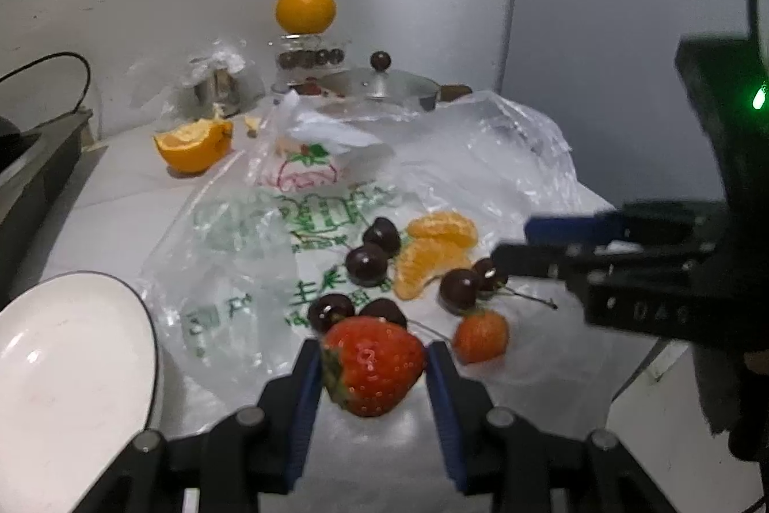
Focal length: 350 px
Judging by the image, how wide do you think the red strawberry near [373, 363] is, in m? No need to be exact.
0.03 meters.
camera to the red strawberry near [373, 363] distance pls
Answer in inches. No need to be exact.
4 inches.
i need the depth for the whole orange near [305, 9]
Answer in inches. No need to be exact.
16 inches.
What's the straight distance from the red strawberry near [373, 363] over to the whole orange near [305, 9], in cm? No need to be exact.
52 centimeters.
